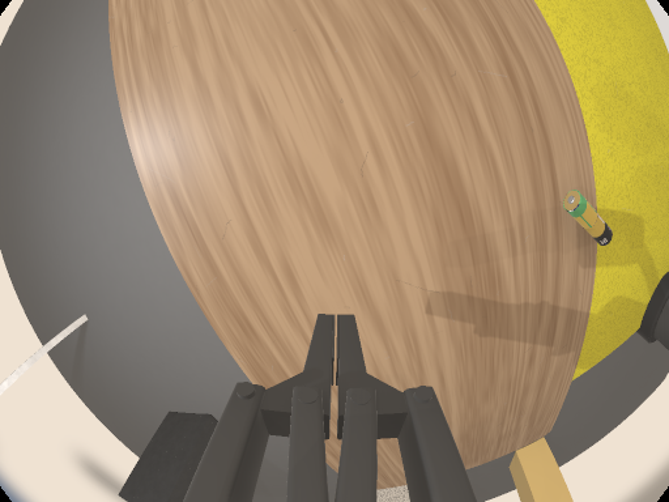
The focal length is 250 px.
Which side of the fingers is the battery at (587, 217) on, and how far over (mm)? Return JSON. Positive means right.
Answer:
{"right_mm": 144}
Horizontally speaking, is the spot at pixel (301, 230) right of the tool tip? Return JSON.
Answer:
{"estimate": false}
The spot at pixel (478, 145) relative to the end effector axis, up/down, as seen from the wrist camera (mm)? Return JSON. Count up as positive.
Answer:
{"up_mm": 71}
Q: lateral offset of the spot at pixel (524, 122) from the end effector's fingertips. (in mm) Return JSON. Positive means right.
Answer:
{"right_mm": 98}
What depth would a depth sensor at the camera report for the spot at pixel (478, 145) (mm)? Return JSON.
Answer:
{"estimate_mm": 103}
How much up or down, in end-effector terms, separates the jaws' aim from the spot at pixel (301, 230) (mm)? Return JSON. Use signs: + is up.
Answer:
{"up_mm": 25}
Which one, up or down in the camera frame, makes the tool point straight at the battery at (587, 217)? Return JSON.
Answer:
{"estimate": "up"}
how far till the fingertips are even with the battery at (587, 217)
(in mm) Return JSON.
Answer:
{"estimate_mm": 21}
